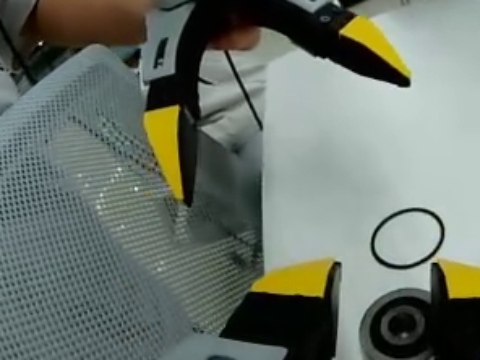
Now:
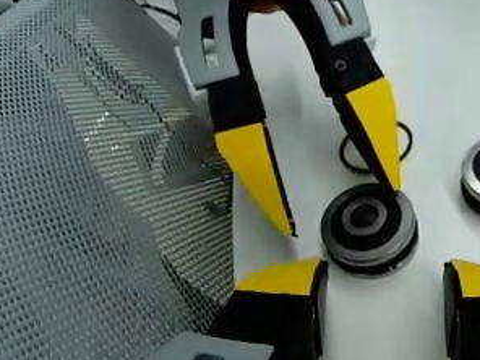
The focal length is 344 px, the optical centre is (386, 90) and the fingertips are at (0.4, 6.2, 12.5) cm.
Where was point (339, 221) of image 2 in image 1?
[378, 328]
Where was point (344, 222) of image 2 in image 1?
[383, 331]
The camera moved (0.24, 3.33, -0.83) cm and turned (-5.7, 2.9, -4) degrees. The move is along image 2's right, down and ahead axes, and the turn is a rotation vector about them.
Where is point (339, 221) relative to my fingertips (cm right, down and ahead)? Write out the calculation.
Same point in image 1: (378, 328)
Lens distortion: too large to triangulate
Depth: about 14.1 cm
Right of the camera: about -2.0 cm
Down from the camera: about 5.7 cm
From the fingertips = (right, down, depth) - fingertips = (-2.0, 5.7, 14.1) - (0.4, 6.2, 12.5) = (-2.4, -0.5, 1.6) cm
Would closing now pinch that exact spot? no
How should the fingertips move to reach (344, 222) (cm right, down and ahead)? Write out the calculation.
Same point in image 1: (383, 331)
Lens distortion: too large to triangulate
Depth: about 13.9 cm
Right of the camera: about -1.8 cm
Down from the camera: about 5.7 cm
From the fingertips = (right, down, depth) - fingertips = (-1.8, 5.7, 13.9) - (0.4, 6.2, 12.5) = (-2.2, -0.5, 1.4) cm
Would closing now pinch that exact spot? maybe
